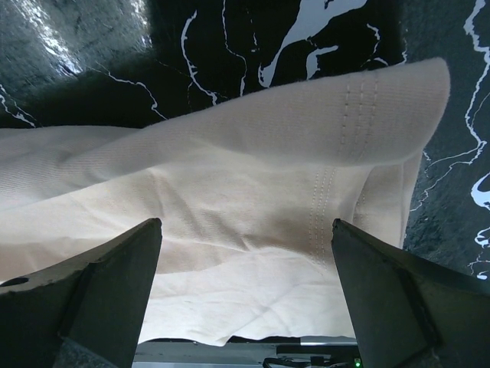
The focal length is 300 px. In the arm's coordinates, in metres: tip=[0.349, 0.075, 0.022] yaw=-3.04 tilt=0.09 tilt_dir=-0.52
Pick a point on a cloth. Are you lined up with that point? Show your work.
Cloth: pixel (247, 179)
Spot straight below the gripper: (245, 216)
Error right in the image ≈ 0.001 m
Error up in the image ≈ 0.024 m
Image right, in the arm's axes = (cos(yaw), sin(yaw)) = (cos(-3.04), sin(-3.04)) = (-0.995, -0.101)
Image up, in the arm's axes = (-sin(yaw), cos(yaw)) = (0.101, -0.995)
Move = error right × image right + error up × image up = 0.001 × (-0.995, -0.101) + 0.024 × (0.101, -0.995) = (0.001, -0.024) m
New position = tip + move = (0.349, 0.075) + (0.001, -0.024) = (0.350, 0.051) m
Length of the move = √(0.001² + (-0.024)²) = 0.024 m
Lined up (within 0.02 m)? 0.024 ≥ 0.02, so no
